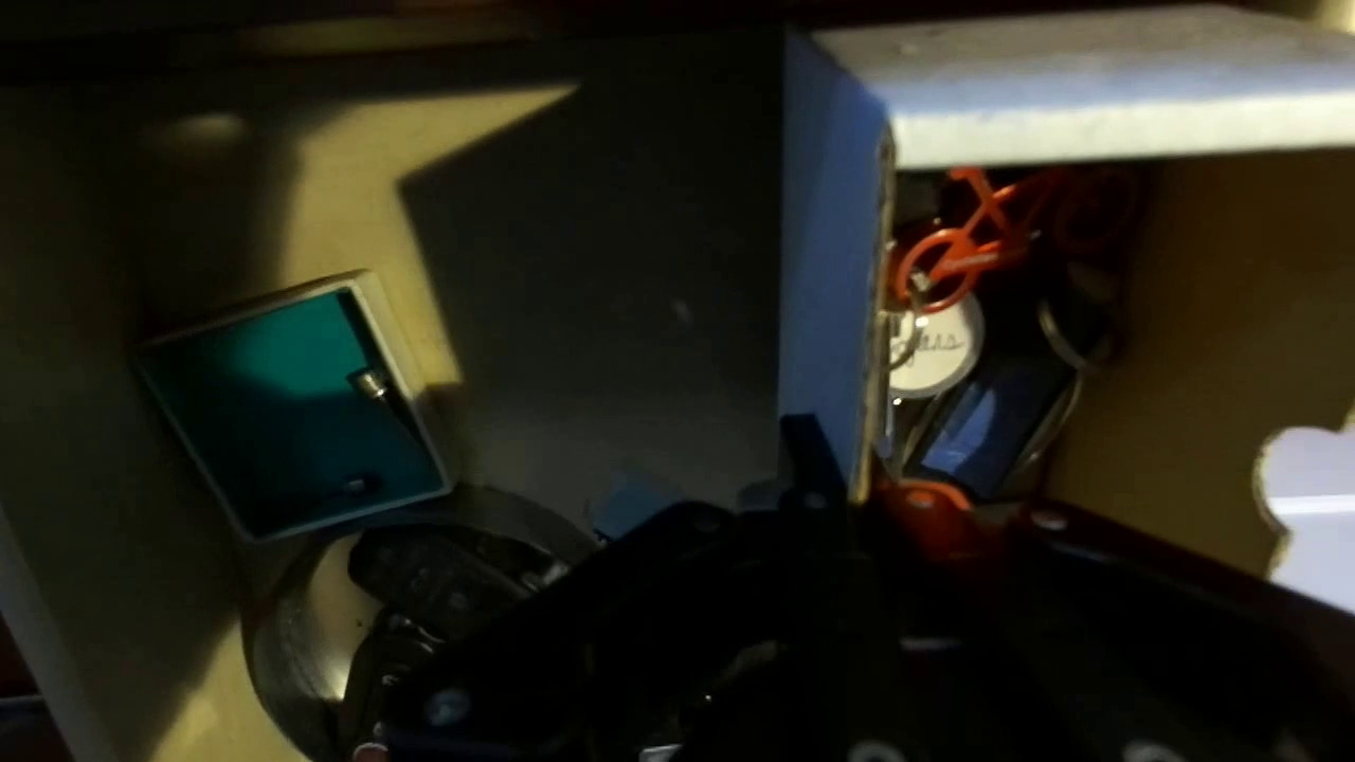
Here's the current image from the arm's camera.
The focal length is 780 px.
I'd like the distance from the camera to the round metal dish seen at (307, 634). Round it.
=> approx. 27 cm
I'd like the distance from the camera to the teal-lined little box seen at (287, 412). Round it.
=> approx. 24 cm
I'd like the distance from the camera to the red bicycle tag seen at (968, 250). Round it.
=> approx. 20 cm
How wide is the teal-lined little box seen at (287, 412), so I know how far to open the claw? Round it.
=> approx. 7 cm
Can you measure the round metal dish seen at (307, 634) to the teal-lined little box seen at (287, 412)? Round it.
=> approx. 9 cm
